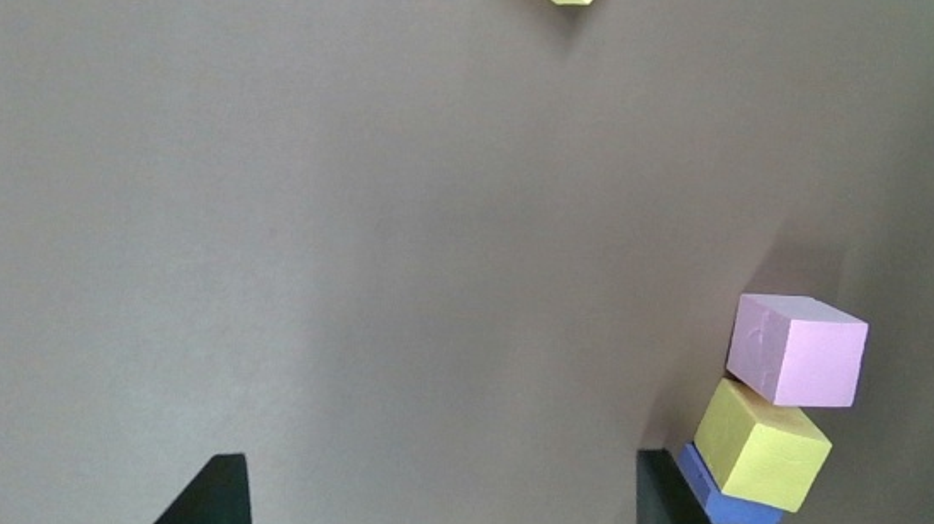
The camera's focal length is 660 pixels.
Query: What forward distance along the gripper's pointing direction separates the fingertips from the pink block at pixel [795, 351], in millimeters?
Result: 255 mm
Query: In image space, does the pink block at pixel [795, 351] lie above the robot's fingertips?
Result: yes
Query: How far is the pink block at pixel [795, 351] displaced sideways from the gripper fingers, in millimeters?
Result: 213 mm to the right
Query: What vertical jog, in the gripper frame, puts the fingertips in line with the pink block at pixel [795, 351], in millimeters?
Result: 56 mm down
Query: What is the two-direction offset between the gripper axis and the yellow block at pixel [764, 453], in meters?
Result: 0.203 m to the right and 0.133 m down
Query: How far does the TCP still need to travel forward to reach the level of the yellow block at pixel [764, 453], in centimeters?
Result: 26.8 cm
